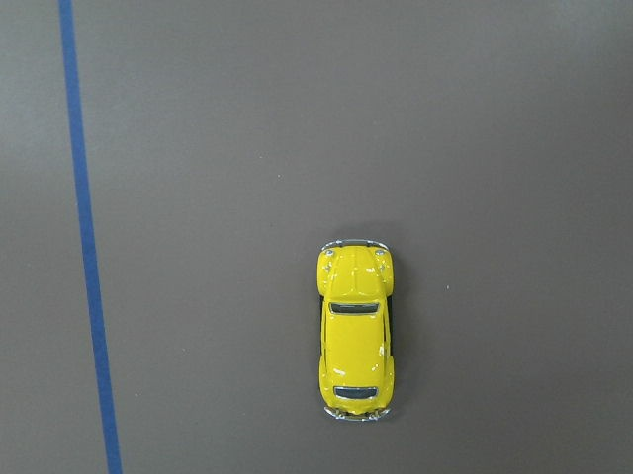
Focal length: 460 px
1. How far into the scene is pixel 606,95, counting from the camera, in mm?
288
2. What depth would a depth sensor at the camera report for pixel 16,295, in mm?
319
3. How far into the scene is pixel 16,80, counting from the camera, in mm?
318
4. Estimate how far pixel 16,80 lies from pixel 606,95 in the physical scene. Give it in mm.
394
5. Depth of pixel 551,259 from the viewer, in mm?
292
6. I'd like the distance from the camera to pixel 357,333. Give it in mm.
269
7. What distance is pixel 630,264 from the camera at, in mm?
288
